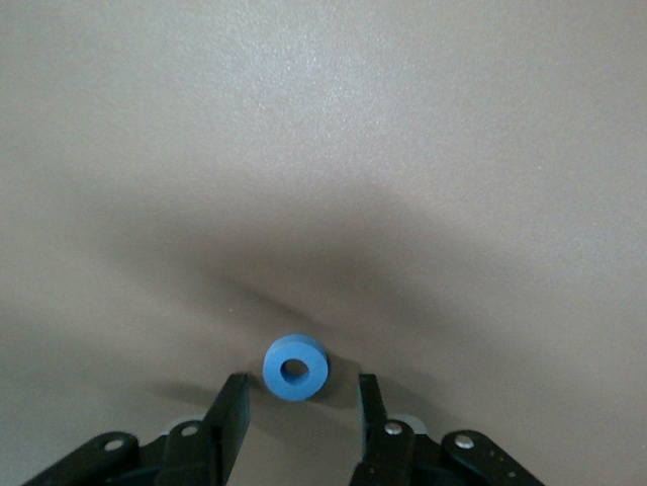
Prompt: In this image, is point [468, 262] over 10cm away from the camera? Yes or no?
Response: yes

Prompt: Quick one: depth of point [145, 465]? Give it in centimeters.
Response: 10.7cm

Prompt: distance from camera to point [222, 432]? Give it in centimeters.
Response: 12.5cm

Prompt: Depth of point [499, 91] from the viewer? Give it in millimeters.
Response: 138mm

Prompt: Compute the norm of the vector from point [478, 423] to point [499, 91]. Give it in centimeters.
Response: 13.3cm

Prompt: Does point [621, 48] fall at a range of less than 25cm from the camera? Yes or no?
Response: yes

